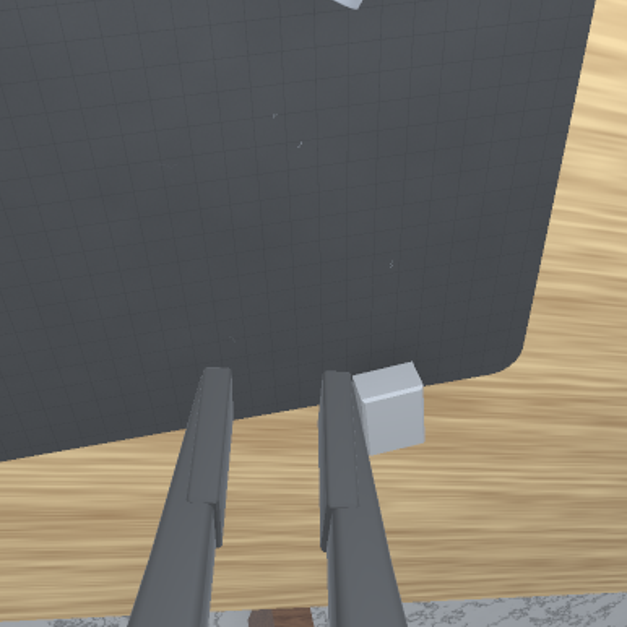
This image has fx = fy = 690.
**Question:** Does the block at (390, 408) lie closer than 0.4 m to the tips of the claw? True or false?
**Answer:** True.

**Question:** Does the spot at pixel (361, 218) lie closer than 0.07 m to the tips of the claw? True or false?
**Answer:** False.

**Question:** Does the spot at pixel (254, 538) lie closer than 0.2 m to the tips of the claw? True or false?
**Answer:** False.

